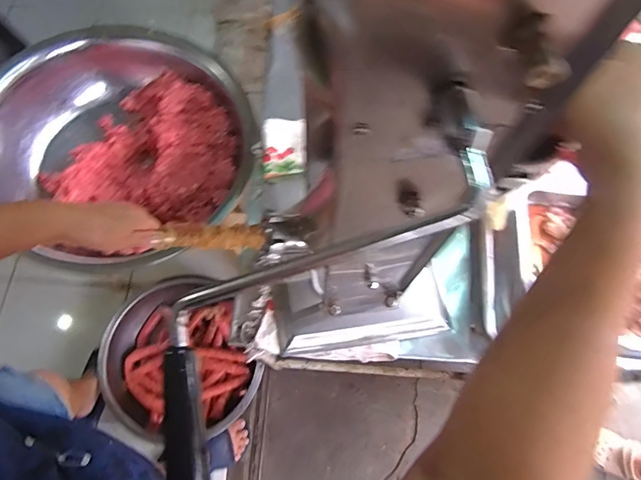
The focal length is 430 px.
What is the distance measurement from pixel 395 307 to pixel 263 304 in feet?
0.688

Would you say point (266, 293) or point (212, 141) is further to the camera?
point (212, 141)

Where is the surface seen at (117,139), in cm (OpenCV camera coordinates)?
(-48.7, -24.1, 102.6)

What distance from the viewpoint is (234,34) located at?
168.7 centimetres

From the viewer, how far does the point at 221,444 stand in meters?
1.169

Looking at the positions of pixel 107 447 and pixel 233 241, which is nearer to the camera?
pixel 107 447

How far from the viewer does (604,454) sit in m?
1.278

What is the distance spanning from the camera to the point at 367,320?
68.3cm

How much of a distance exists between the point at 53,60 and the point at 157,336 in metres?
0.785

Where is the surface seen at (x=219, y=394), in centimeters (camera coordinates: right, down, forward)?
(-28.2, 42.9, 119.3)

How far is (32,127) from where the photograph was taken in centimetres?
99.0

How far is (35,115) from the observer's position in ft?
3.256

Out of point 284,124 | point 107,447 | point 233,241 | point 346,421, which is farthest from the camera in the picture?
point 346,421

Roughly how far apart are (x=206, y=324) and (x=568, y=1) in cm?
121.0

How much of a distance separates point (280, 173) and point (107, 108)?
0.599 m

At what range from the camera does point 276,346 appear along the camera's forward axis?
678 mm

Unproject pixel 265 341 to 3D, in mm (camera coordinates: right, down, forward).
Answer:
(-87, 160, 675)

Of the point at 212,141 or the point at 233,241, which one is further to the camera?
the point at 212,141

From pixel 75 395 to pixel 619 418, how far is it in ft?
5.192

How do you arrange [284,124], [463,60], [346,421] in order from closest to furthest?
[463,60], [284,124], [346,421]

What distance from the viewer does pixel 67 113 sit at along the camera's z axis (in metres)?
1.031

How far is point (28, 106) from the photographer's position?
0.980 m

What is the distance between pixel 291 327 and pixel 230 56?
1322 mm
